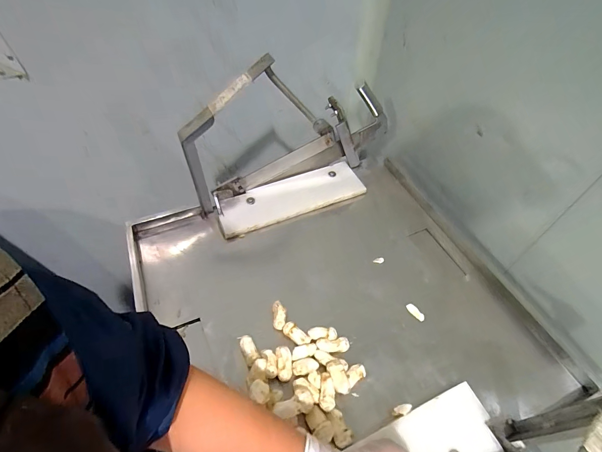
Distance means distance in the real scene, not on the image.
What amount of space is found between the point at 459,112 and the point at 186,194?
0.697m

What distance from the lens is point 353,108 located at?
3.033ft

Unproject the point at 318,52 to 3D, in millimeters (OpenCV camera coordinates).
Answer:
(39, -385, 728)

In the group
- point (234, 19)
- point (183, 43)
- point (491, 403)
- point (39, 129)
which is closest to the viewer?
point (491, 403)

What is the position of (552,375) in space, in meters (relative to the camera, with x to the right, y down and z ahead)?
(0.382, 0.227, 0.498)

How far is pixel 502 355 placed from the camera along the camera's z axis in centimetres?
52.1

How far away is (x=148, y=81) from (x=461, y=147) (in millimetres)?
612

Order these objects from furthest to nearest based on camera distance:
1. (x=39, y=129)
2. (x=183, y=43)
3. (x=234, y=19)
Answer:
(x=39, y=129)
(x=183, y=43)
(x=234, y=19)

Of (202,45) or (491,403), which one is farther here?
(202,45)

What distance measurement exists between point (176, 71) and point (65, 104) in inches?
8.75

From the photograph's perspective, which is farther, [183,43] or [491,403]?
[183,43]

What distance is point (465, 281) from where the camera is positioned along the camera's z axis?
0.580 m

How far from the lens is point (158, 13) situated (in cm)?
48.7

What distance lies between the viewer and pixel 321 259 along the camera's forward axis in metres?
0.642

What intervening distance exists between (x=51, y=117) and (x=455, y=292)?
2.741 ft

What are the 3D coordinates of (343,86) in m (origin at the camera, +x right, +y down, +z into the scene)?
(0.113, -0.370, 0.872)

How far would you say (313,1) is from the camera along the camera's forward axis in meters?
0.572

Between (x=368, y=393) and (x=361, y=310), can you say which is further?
(x=361, y=310)

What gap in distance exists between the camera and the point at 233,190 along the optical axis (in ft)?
2.225

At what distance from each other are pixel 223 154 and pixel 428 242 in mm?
537

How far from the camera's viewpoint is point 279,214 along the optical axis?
0.658 m

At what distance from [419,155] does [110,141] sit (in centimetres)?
69.9

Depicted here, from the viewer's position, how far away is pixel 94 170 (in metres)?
0.780
